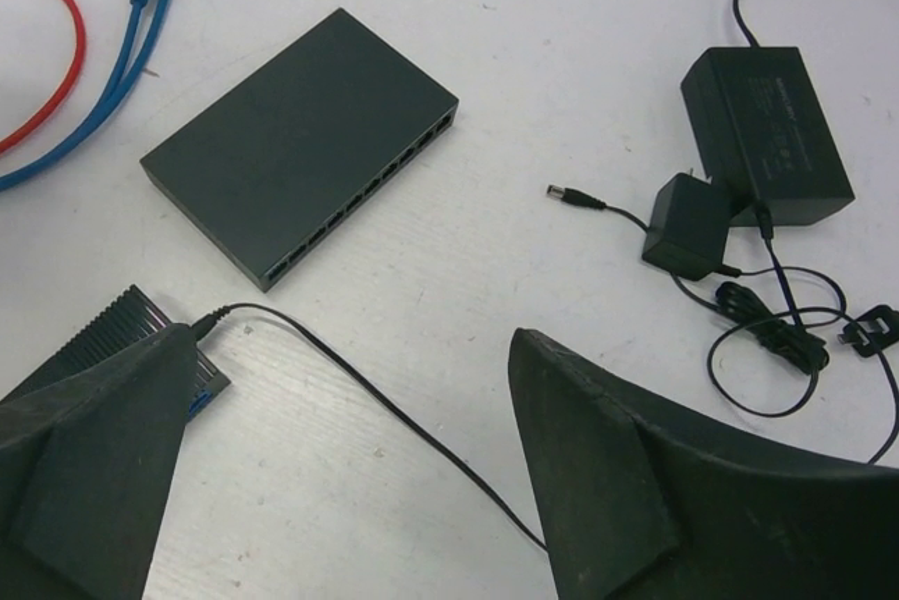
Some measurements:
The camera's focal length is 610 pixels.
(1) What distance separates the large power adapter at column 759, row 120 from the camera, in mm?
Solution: 344
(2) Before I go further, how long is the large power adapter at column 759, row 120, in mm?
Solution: 113
